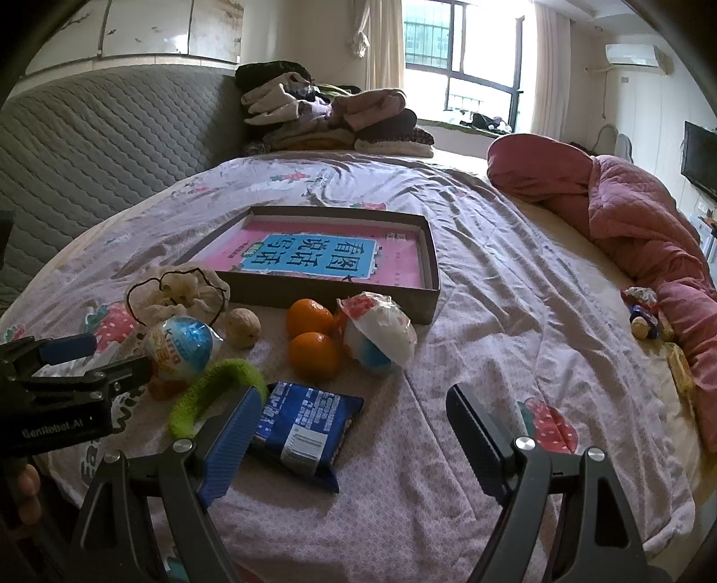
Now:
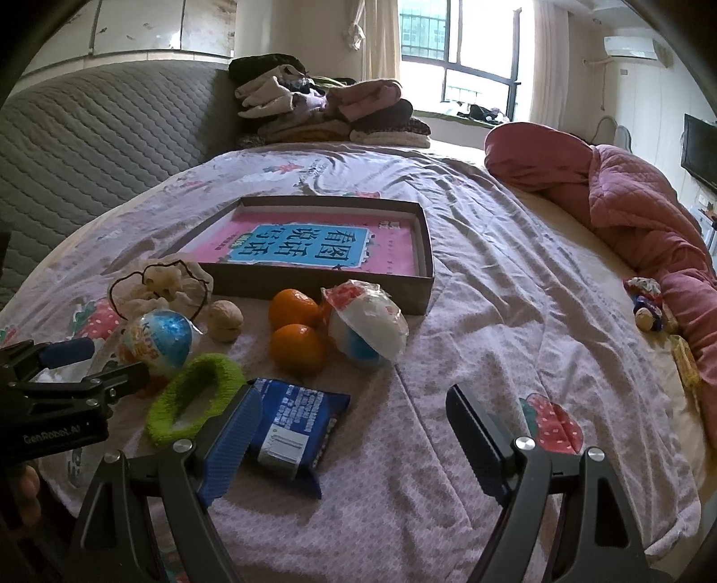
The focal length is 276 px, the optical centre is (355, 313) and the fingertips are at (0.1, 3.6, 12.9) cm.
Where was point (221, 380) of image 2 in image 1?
[242, 385]
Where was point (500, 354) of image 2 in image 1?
[500, 361]
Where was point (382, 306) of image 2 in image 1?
[394, 316]
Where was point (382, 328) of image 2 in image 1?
[393, 337]
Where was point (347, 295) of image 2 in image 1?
[361, 306]
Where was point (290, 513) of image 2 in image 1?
[310, 507]
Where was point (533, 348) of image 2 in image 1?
[531, 355]
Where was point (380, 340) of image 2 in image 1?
[392, 348]
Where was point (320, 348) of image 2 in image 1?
[335, 355]
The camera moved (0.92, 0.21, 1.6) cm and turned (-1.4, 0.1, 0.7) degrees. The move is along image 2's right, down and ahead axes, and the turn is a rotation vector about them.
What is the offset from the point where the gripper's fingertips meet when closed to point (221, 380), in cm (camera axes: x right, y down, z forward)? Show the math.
Same point in image 1: (242, 385)
Lens distortion: too large to triangulate
Depth ≈ 15.6 cm
Right of the camera ≈ -8.5 cm
Down from the camera ≈ 4.2 cm
From the fingertips = (right, down, depth) - fingertips = (-8.5, 4.2, 15.6) - (0.1, 3.6, 12.9) = (-8.6, 0.6, 2.7) cm
Between the fingers? no
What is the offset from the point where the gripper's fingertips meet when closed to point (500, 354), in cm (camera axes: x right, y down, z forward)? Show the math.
Same point in image 1: (500, 361)
Lens distortion: too large to triangulate
Depth ≈ 19.4 cm
Right of the camera ≈ 11.4 cm
Down from the camera ≈ 3.2 cm
From the fingertips = (right, down, depth) - fingertips = (11.4, 3.2, 19.4) - (0.1, 3.6, 12.9) = (11.3, -0.4, 6.5) cm
Between the fingers? no
